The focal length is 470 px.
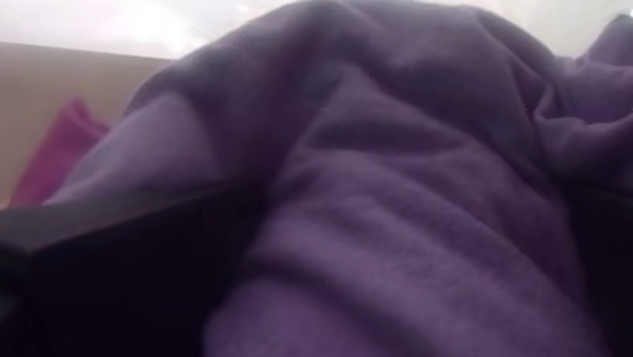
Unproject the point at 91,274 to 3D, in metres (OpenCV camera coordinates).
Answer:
(-0.032, 0.015, 0.061)

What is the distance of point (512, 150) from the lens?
8.9cm

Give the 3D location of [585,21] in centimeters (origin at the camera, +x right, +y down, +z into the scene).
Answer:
(33.7, -18.9, 50.2)

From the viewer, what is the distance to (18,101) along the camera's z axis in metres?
0.21

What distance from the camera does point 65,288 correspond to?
0.183 ft

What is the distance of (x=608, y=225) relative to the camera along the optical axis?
7.6cm

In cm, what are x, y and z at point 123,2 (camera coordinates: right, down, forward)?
(-22.0, -17.7, 46.3)

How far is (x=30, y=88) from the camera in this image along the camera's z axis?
0.707 feet

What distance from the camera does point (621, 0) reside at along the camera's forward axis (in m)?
0.47

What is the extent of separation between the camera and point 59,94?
21.7cm

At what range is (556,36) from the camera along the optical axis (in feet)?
1.72

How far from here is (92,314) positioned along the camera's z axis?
62 millimetres
